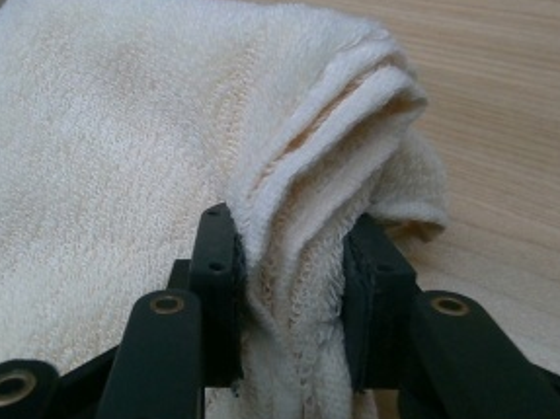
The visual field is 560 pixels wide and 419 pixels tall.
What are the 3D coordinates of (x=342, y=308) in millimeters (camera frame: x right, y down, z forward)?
(12, 20, 86)

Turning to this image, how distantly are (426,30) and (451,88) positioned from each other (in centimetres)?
3.0

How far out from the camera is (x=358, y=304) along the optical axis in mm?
77

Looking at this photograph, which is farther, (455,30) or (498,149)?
(455,30)

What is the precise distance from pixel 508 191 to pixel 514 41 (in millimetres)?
59

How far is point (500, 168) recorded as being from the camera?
0.13 m

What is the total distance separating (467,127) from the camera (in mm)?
141

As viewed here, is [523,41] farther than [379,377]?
Yes

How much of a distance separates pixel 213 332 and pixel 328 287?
0.080 ft

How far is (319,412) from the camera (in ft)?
0.27

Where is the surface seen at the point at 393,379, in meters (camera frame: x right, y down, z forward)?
(0.020, 0.030, 0.077)

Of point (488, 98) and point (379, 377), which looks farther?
point (488, 98)

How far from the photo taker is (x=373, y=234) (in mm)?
84

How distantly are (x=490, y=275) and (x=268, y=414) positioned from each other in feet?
0.24

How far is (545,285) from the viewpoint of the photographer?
0.378 ft

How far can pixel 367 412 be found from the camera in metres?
0.09

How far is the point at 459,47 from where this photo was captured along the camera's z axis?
0.16m
